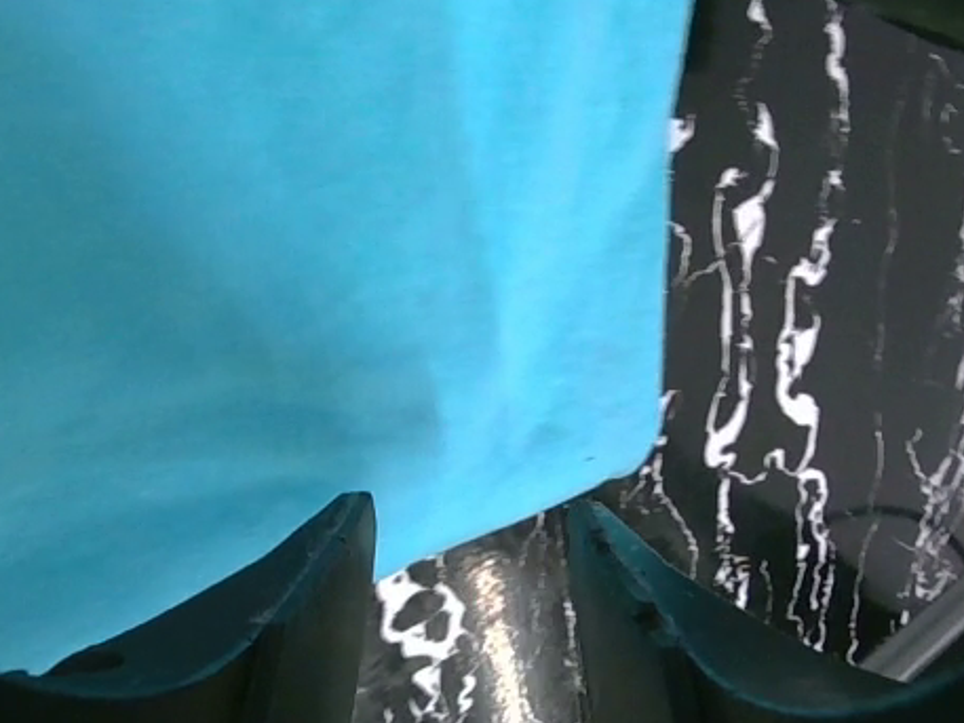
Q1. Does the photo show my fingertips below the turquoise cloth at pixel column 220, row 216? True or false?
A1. True.

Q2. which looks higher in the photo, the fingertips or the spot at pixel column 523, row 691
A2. The fingertips.

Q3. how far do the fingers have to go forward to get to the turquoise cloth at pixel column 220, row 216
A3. 1.3 inches.

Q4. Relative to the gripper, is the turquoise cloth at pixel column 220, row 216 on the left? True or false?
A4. True.

